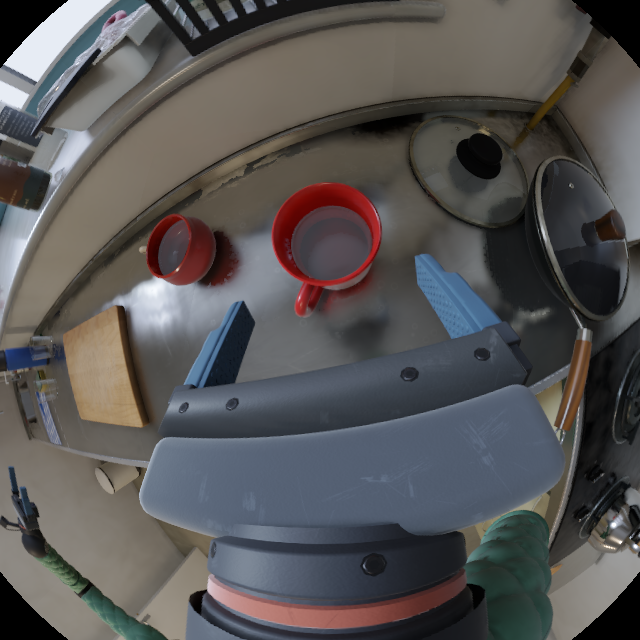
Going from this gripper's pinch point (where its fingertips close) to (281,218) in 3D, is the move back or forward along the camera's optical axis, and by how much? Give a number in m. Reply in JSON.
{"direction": "forward", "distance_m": 0.078}

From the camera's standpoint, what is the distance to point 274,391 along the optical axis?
0.066m

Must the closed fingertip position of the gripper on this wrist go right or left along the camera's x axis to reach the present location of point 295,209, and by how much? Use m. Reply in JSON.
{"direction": "left", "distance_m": 0.032}

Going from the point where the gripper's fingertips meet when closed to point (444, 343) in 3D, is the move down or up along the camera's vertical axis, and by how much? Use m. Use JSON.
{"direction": "down", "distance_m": 0.025}

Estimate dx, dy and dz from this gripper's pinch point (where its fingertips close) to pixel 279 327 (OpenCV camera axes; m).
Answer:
(-0.061, 0.028, 0.177)

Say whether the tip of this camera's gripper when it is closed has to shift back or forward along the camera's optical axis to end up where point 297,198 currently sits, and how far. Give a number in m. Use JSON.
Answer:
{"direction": "forward", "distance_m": 0.075}

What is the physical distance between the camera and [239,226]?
0.335 metres

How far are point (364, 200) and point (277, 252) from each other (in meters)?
0.098

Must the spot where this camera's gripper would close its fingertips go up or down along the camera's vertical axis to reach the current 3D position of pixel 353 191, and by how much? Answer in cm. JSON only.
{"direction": "up", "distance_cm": 10.6}

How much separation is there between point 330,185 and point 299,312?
0.131 metres

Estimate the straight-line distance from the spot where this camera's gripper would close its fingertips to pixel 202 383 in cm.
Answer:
9.2

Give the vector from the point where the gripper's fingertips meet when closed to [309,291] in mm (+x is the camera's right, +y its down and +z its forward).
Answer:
(-16, -9, 84)

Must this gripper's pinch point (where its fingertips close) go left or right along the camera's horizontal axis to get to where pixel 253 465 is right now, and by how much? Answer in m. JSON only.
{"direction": "left", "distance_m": 0.021}

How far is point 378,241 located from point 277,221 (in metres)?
0.100

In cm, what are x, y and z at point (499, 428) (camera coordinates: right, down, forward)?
(3.7, 2.2, 3.7)

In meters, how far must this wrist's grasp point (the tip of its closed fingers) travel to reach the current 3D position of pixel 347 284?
0.117

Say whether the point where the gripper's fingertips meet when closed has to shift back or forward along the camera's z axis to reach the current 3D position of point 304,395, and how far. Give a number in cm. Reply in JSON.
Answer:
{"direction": "back", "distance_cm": 8.9}

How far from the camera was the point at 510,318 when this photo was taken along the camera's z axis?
0.894ft

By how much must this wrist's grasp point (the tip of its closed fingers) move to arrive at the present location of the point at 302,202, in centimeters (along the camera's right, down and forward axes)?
(-2.4, -10.4, 8.4)

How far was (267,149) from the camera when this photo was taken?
31.2cm
